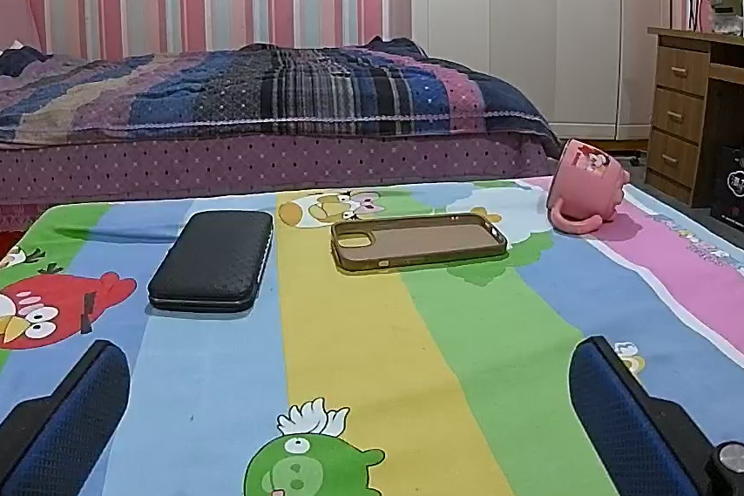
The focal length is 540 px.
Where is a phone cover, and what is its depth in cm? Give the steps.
Location: (420, 240)
Edges: (332, 248), (504, 236)
Apparent size = sqrt((504 - 332)^2 + (248 - 236)^2) = 172 px
Physical size ≈ 15.7 cm
Depth = focal length * physical size / apparent size = 540 * 15.7 / 172 = 49.3 cm
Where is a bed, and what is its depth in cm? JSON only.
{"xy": [188, 128], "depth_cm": 119.8}
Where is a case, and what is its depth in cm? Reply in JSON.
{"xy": [213, 260], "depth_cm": 42.4}
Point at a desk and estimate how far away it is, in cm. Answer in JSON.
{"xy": [707, 100], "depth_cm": 183.4}
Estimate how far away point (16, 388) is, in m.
0.275
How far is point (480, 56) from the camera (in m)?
2.608
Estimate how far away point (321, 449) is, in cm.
24.9
